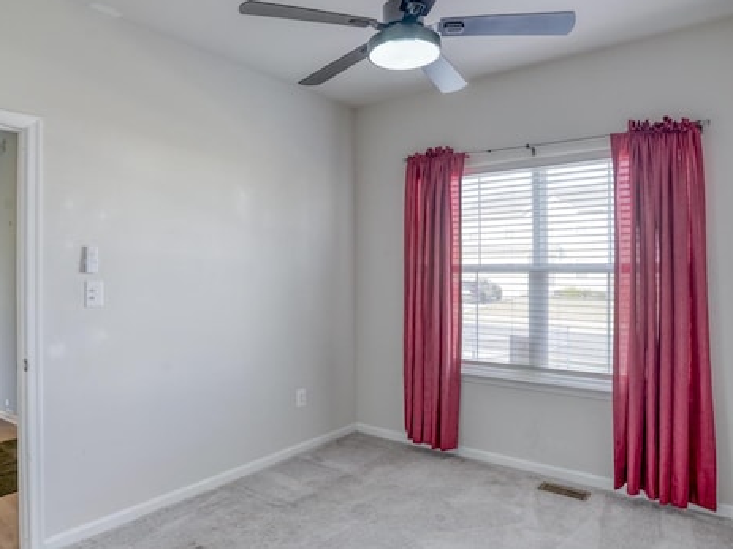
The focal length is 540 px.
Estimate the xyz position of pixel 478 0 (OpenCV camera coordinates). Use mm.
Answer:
(547, -1333, 2612)

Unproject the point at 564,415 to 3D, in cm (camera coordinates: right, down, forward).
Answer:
(124, 88, 339)

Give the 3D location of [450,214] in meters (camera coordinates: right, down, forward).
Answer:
(0.58, -0.42, 3.74)

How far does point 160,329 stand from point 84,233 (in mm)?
665

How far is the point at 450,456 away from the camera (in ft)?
12.4

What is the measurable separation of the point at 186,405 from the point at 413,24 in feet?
7.86

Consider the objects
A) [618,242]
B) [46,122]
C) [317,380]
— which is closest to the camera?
[46,122]

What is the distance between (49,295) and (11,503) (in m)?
1.39

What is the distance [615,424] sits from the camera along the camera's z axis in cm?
312

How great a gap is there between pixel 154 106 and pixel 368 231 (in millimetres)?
1890

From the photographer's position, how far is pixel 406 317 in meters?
3.98

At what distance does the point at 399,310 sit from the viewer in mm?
4138

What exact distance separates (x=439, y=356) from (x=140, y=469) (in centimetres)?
199

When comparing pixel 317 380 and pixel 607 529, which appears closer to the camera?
pixel 607 529

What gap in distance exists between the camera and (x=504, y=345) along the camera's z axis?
3.64 meters

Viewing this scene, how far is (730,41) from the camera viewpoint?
2818 mm

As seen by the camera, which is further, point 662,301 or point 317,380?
point 317,380

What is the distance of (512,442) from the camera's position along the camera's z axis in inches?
142

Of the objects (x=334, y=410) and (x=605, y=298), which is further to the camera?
(x=334, y=410)

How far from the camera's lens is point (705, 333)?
2846 mm

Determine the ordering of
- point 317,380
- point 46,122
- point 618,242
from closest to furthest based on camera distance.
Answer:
point 46,122 → point 618,242 → point 317,380

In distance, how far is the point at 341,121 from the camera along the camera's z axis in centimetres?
425

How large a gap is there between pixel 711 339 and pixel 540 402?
3.46 feet
